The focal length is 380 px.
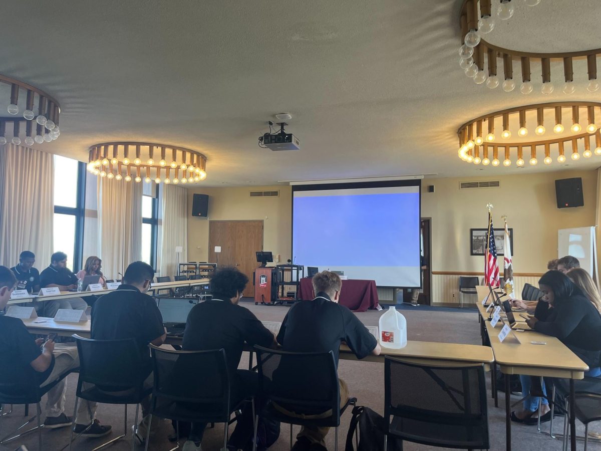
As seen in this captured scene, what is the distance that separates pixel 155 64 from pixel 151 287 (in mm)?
4049

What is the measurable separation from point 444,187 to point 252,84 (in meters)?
6.39

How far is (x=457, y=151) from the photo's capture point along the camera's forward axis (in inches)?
256

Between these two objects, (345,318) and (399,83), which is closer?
(345,318)

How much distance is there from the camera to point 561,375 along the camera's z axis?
79.7 inches

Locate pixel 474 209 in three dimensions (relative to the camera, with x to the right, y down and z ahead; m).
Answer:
(3.97, -0.37, 8.72)

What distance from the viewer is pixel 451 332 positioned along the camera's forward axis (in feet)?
19.5

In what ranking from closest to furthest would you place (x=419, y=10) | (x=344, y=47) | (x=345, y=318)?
1. (x=345, y=318)
2. (x=419, y=10)
3. (x=344, y=47)

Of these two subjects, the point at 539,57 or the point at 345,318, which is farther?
the point at 539,57

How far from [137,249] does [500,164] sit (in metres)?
7.94

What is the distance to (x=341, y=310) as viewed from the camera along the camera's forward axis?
84.9 inches

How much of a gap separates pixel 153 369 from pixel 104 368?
0.35 metres

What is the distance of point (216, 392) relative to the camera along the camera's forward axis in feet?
6.80

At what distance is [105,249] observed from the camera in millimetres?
7988

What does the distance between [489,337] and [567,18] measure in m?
2.37

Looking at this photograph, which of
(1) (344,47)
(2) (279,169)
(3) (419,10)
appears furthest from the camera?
(2) (279,169)

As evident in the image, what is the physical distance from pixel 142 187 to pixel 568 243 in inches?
369

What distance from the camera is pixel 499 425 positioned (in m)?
2.91

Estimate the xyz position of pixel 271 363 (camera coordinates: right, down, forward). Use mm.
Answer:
(-161, 754, 2090)

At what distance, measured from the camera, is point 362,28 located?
9.43ft

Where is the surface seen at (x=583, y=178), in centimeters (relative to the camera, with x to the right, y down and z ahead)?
(591, -98, 795)

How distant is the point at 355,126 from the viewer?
5.16 metres

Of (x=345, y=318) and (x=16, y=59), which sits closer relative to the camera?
(x=345, y=318)
